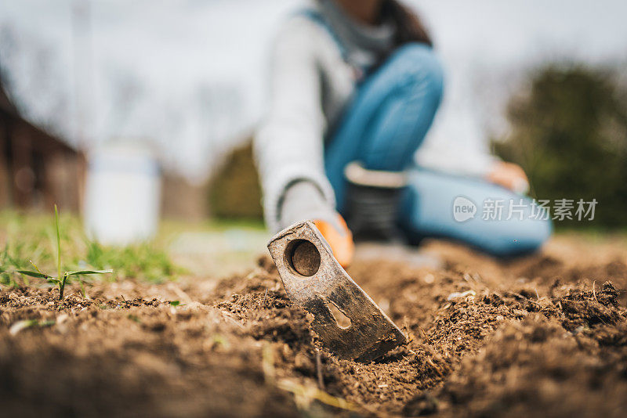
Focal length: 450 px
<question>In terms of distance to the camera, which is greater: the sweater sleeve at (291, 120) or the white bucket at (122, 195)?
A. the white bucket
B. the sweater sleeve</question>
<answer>A</answer>
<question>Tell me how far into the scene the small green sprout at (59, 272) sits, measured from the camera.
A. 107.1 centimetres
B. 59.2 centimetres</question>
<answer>B</answer>
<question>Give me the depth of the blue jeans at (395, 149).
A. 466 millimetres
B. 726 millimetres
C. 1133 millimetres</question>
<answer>C</answer>
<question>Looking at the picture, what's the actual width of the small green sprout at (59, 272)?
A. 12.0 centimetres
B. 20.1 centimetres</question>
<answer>A</answer>
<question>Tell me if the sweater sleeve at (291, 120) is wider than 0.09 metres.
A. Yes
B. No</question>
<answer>A</answer>
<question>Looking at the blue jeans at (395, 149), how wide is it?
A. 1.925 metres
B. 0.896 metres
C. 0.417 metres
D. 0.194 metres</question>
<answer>C</answer>
